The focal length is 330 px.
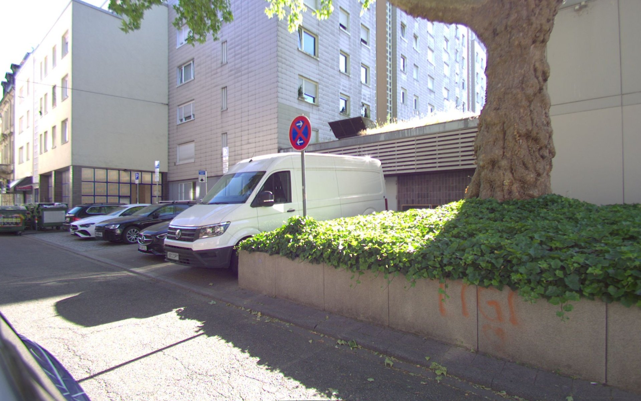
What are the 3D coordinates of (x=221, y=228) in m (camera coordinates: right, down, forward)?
(-1.74, 0.53, 6.18)

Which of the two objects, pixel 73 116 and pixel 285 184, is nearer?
pixel 285 184

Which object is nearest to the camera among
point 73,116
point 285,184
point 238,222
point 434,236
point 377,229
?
point 434,236

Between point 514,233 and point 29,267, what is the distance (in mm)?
10372

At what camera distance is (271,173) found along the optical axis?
709cm

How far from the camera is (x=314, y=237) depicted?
4.95 metres

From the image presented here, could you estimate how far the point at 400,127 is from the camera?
1351cm

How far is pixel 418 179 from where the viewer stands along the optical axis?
13391 mm

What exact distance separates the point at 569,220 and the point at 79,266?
1026 centimetres

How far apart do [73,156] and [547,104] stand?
2407cm

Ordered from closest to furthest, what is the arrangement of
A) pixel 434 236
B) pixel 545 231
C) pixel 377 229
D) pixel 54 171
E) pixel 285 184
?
1. pixel 545 231
2. pixel 434 236
3. pixel 377 229
4. pixel 285 184
5. pixel 54 171

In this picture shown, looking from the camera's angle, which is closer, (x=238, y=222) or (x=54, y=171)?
(x=238, y=222)

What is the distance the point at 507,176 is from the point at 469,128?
561 cm

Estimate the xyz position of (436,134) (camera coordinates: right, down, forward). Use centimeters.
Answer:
(438, -230, 1204)

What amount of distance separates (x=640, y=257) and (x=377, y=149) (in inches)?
465

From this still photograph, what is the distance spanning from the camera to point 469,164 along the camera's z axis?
37.6 ft

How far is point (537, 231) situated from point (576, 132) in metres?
7.53

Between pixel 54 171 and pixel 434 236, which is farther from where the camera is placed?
pixel 54 171

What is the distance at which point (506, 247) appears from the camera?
11.3ft

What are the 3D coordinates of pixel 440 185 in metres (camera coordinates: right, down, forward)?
(4.82, -0.53, 12.85)

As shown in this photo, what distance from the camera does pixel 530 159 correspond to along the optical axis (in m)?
6.20

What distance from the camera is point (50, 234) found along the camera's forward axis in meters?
16.8

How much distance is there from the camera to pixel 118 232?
11747 mm
